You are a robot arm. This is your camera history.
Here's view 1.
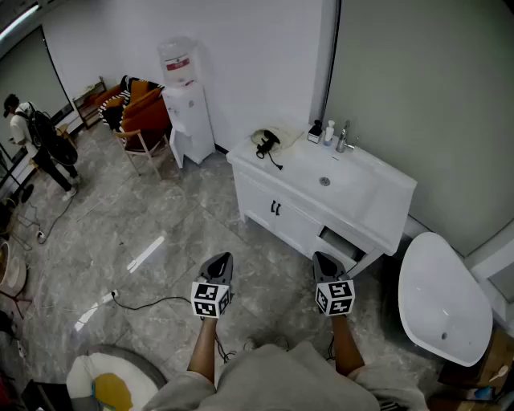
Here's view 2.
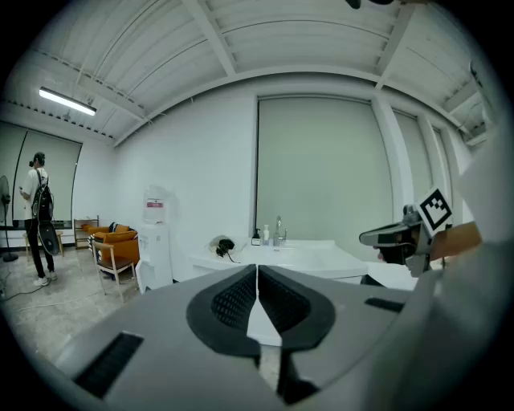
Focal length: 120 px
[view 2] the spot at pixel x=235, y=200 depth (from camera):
1.17 m
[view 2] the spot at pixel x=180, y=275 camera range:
1.32 m
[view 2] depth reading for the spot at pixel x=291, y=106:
1.25 m
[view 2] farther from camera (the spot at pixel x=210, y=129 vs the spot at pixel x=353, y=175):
The spot at pixel x=210, y=129
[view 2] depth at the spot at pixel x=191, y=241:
1.28 m
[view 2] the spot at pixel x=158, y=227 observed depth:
1.22 m
